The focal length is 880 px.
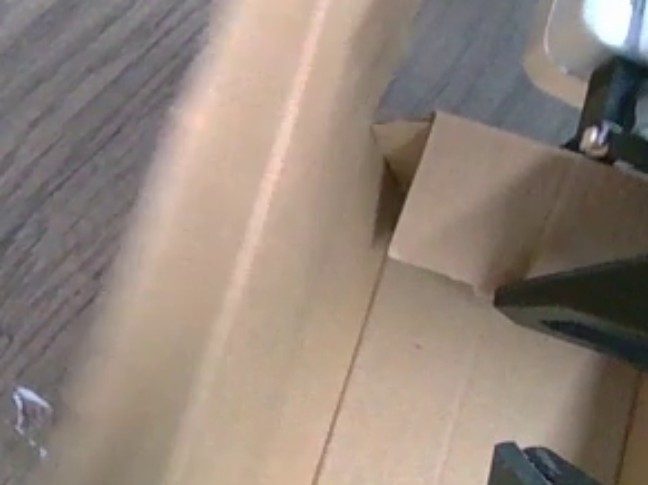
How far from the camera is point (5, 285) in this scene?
282 millimetres

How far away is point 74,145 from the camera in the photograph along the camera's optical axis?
0.983ft

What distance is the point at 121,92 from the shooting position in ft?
1.012

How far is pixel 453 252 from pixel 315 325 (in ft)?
0.157

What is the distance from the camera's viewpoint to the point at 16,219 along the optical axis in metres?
0.289

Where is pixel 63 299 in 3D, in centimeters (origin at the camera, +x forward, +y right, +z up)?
(28.6, -8.7, -1.9)

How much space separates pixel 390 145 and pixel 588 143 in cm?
11.7

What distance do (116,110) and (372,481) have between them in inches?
6.01

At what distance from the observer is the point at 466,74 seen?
0.340 meters

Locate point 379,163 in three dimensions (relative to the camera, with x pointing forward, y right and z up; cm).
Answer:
(28.6, 1.7, 2.6)

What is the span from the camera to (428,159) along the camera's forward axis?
0.877 ft

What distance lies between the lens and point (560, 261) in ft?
0.878

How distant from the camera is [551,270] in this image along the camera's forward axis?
269 mm

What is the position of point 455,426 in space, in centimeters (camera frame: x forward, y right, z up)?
(27.9, 4.0, -5.6)

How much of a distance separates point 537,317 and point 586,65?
4.04 inches

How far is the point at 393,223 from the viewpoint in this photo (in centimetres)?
29.8
